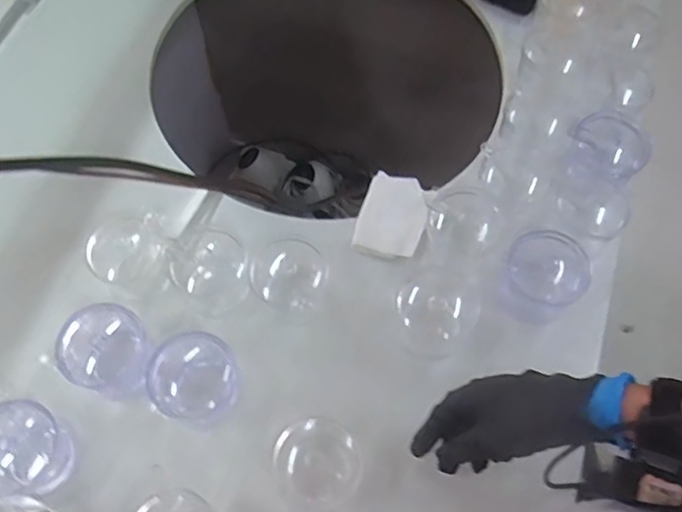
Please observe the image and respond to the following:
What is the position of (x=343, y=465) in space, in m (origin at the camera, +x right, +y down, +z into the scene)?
(0.002, 0.198, 0.573)

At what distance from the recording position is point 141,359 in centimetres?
62.1

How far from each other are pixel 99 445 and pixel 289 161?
3.335 feet

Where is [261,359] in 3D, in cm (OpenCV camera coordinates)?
(-8.2, 10.8, 63.1)

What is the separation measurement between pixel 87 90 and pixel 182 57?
203 millimetres

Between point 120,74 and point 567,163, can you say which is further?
point 120,74

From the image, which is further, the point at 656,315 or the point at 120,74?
the point at 656,315

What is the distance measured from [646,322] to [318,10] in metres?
1.019

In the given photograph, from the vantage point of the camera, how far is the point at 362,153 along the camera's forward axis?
1.443m

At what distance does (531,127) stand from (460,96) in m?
0.487

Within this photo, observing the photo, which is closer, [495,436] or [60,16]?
[495,436]

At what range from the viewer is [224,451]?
59.2 cm

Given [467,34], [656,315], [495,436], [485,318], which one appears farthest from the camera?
[656,315]

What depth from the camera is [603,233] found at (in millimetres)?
662

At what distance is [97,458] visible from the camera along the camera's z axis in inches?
24.00

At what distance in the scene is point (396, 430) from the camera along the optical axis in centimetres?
62.1

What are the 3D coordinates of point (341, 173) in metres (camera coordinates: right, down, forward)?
(0.002, -0.196, 1.482)

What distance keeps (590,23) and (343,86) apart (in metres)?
0.605

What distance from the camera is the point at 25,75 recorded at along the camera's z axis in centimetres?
124.7

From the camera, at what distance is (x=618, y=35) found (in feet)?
2.549

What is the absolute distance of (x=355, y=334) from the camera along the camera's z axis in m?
0.637

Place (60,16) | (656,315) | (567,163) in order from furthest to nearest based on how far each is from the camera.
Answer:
1. (656,315)
2. (60,16)
3. (567,163)

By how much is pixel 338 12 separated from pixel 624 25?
52.0 centimetres
